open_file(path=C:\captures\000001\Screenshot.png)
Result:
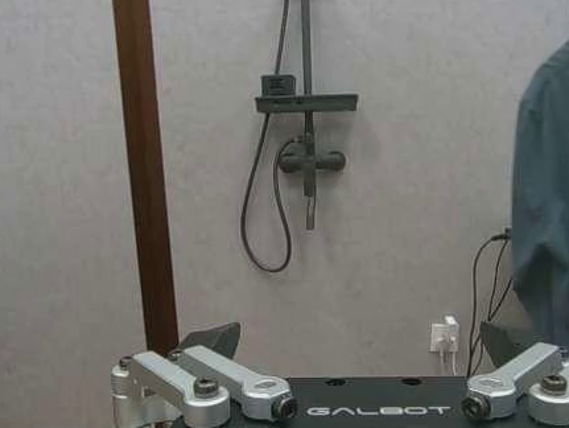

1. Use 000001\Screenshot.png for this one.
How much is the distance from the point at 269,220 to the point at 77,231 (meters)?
0.61 m
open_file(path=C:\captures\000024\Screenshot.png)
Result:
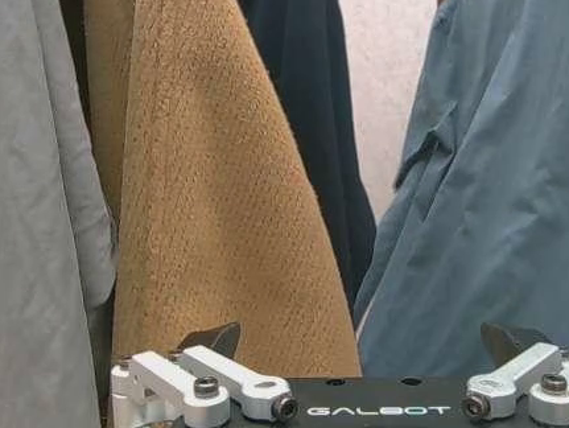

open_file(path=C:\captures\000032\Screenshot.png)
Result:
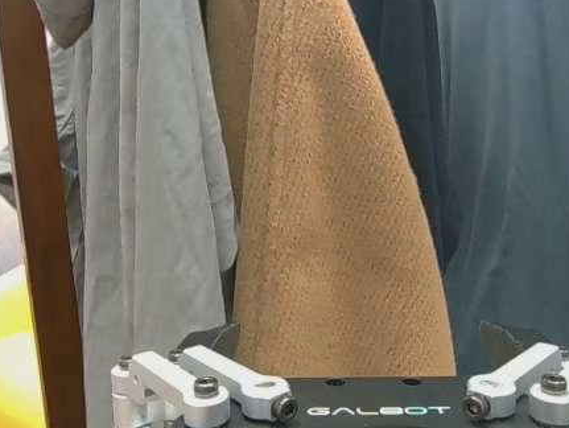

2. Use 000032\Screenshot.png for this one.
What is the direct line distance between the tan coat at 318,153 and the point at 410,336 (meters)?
0.13 m
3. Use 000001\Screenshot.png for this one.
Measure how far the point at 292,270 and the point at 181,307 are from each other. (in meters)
0.37 m
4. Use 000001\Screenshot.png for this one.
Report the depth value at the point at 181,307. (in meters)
1.67 m
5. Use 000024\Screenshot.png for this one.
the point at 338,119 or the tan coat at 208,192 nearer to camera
The tan coat at 208,192
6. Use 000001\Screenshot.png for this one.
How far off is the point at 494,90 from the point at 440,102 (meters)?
0.16 m
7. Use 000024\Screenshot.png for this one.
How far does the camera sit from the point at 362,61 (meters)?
1.76 m
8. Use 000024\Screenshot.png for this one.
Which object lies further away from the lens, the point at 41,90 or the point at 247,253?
The point at 247,253
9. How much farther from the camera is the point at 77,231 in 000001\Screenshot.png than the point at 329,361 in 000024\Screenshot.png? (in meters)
1.37 m
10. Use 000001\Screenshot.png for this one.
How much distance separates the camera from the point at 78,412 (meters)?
1.79 m
